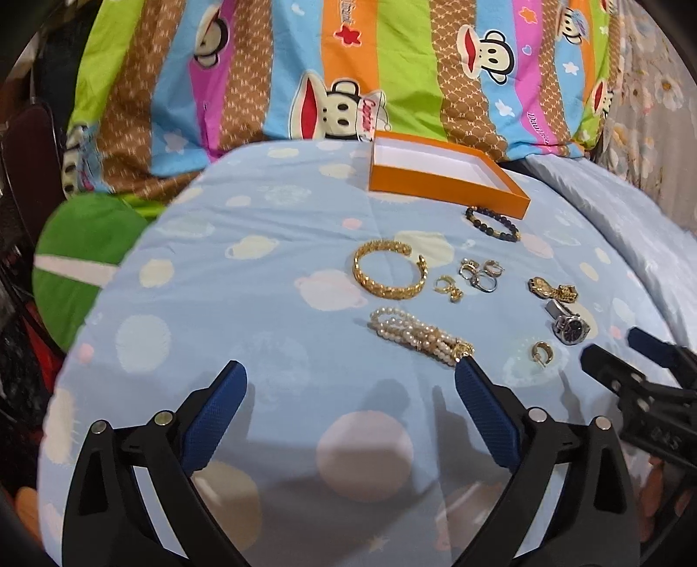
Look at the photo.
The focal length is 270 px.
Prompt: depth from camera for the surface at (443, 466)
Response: Estimated at 4.1 inches.

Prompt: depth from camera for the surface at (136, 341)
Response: Estimated at 5.4 inches.

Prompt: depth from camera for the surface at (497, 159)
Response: Estimated at 19.6 inches.

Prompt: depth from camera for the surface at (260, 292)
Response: Estimated at 7.1 inches.

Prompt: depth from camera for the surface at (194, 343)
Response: Estimated at 5.7 inches.

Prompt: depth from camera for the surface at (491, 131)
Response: Estimated at 19.4 inches.

